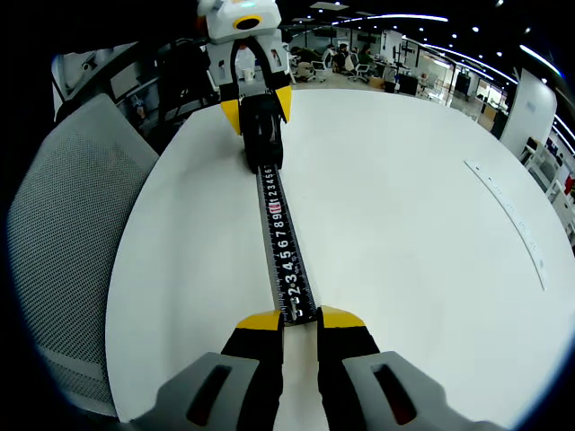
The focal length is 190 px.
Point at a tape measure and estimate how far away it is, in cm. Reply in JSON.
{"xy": [290, 283], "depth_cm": 13.0}
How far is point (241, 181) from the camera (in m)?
0.218
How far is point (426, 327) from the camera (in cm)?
10.6
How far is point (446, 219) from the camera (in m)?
0.170
